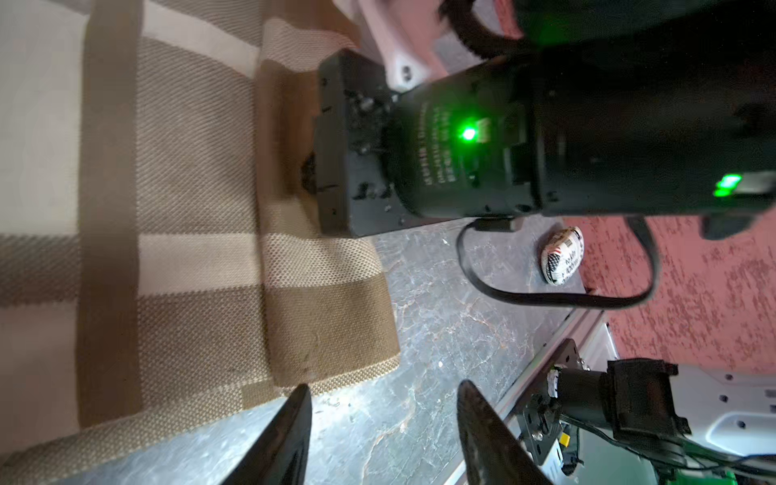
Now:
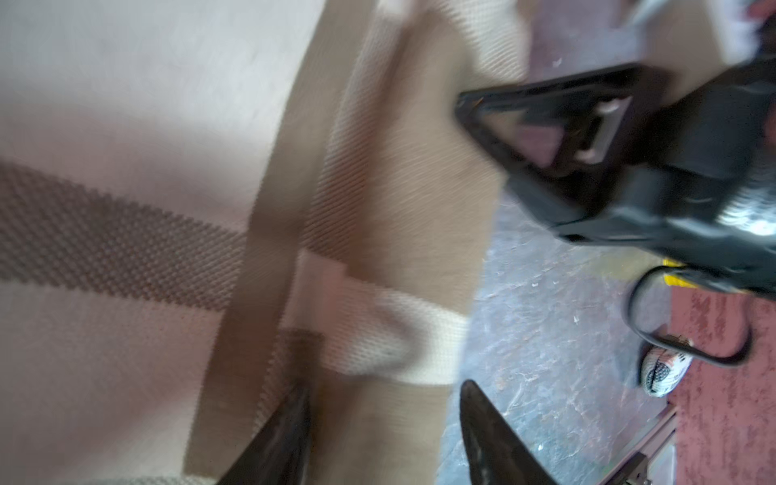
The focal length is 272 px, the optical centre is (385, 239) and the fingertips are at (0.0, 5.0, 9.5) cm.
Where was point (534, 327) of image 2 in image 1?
[394, 258]
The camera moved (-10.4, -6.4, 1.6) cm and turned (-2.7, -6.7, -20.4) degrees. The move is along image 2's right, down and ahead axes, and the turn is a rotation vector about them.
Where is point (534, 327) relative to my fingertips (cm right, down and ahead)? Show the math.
Match in image 1: (394, 258)
Lens distortion: small
Without the rotation = (394, 258) rotated by (2.7, 6.7, 20.4) degrees = (420, 253)
Shift in x = 420 - 534 = -114 px
Pixels from centre = 420 - 385 = 35 px
Depth = (focal length * move right - pixels from centre * move ahead) / shift = (272 * (-10.4) - 35 * 1.6) / (-114) = (-2828.8 - 56) / (-114) = -2884.8 / (-114) = 25.3 cm
Right of the camera ~ 13.9 cm
Down from the camera ~ 7.6 cm
From the fingertips = (right, down, depth) - fingertips = (13.9, 7.6, 25.3) - (0.0, 5.0, 9.5) = (13.9, 2.6, 15.8) cm
Between the fingers? no
